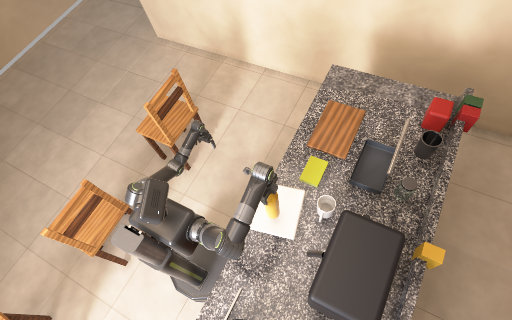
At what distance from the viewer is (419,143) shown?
4.945ft

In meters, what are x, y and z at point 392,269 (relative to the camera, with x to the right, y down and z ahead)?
(0.463, 0.371, 1.040)

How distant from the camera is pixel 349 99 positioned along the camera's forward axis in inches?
71.09

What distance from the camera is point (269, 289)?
1367mm

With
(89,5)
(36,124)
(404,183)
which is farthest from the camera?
(89,5)

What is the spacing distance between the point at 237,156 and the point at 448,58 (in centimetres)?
181.0

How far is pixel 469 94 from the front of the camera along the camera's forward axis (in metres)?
1.62

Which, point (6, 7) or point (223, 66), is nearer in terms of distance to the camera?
point (223, 66)

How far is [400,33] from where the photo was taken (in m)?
2.24

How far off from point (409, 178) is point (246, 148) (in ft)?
5.40

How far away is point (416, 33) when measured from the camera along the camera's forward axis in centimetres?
218.6

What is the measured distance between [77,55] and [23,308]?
286.8 centimetres

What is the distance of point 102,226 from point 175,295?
0.74 m

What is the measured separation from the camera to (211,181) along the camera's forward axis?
8.894ft

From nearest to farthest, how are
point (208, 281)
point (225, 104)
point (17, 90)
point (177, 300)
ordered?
point (208, 281)
point (177, 300)
point (225, 104)
point (17, 90)

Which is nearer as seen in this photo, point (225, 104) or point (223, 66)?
point (225, 104)

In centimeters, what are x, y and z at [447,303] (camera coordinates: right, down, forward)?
(127.0, 95.1, 203.4)

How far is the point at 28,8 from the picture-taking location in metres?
3.91

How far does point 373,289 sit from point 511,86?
6.789 ft

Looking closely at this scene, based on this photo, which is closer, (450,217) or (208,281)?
(208,281)

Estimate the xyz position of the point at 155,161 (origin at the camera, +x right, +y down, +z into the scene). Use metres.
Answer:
(-0.948, 0.014, 2.894)

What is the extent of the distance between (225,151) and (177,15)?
5.297 ft

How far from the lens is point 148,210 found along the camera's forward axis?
122.9cm
